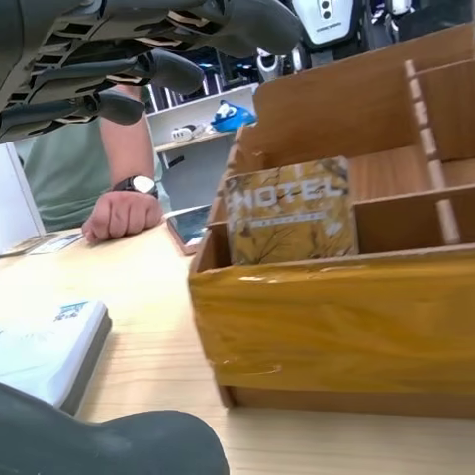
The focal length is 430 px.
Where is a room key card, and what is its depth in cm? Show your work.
Location: (292, 208)
Edge pixels: (226, 221), (352, 205)
Span in pixels = √((352 − 226)² + (221 − 205)²) = 127 px
Real span ≈ 5.3 cm
Distance = focal length × real span ÷ span in pixels = 430 × 5.3 ÷ 127 = 17.9 cm
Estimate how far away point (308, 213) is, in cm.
17.5
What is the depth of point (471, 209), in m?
0.15
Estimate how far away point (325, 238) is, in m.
0.17
